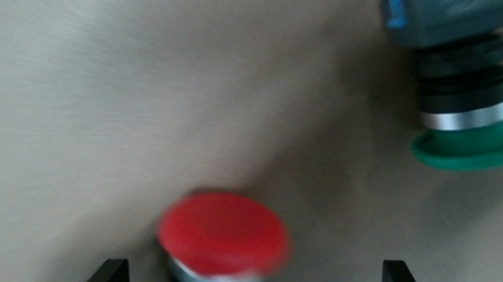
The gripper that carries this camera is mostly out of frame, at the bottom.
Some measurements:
Input: Am I, at my fingertips, closer than 2 centimeters to the red button? (yes/no)
Output: No.
